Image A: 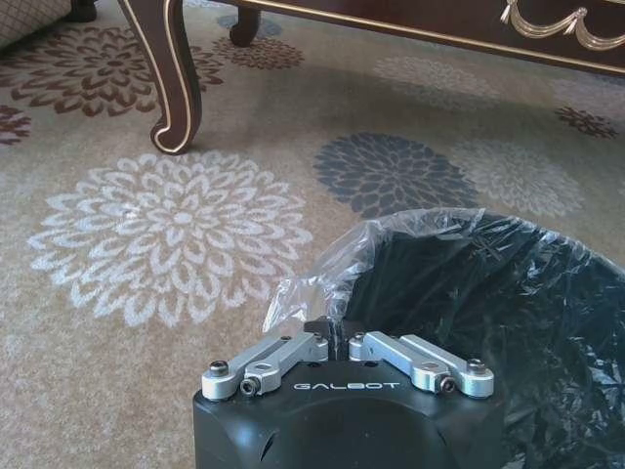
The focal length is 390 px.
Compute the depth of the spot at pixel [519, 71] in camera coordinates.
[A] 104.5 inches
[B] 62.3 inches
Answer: B
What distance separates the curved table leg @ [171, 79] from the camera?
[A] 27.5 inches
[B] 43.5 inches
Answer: A
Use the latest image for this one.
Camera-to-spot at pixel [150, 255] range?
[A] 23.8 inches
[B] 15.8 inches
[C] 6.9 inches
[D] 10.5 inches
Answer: A
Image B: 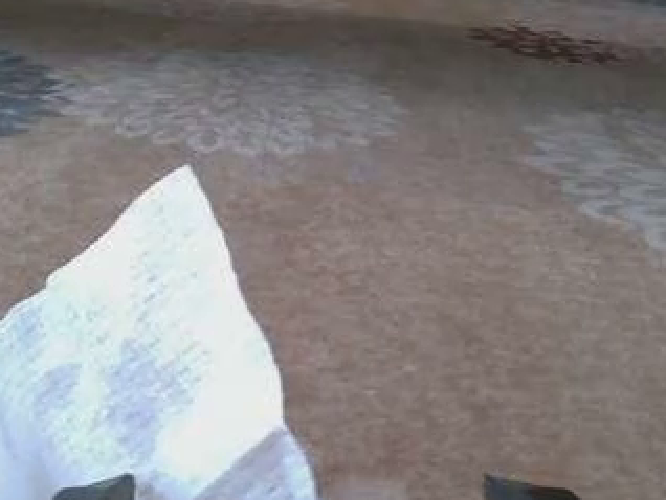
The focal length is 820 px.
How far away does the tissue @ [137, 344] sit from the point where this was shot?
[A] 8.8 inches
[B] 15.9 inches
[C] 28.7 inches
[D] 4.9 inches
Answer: A
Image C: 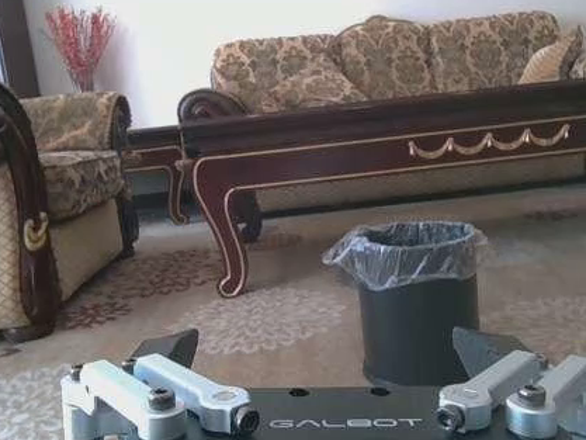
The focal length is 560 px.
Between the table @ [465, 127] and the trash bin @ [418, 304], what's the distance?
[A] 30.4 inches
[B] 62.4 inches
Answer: A
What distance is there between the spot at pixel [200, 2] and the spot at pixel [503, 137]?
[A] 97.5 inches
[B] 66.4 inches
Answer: A
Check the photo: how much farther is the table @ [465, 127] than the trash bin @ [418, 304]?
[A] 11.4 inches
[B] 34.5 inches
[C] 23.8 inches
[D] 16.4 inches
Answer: C
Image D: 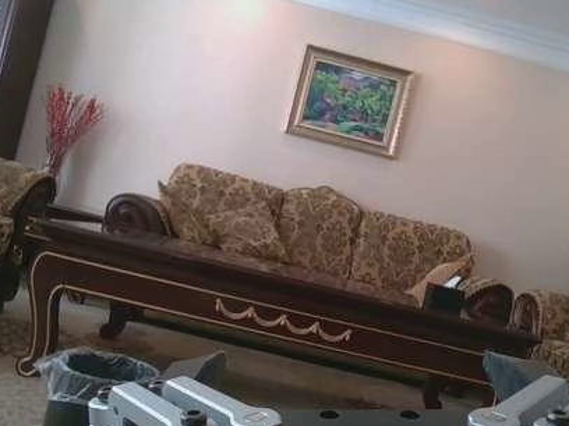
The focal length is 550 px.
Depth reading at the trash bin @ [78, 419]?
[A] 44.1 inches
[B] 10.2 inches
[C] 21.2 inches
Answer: A
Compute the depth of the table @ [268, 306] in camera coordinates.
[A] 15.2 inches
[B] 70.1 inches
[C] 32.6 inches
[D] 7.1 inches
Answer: B
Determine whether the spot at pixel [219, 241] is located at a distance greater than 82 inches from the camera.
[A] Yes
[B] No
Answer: A
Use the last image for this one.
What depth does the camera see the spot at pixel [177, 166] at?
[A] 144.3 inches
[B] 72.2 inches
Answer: A
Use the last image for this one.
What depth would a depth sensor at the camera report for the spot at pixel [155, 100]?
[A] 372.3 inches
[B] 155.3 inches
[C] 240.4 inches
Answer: B
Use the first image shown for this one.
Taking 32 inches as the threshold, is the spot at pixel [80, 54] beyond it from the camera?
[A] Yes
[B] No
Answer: A
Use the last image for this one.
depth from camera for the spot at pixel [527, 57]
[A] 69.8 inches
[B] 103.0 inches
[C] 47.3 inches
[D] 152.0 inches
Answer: D
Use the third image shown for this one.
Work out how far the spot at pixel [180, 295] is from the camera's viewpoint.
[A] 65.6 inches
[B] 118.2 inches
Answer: A
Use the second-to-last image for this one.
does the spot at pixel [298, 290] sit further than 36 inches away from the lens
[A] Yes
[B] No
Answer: A
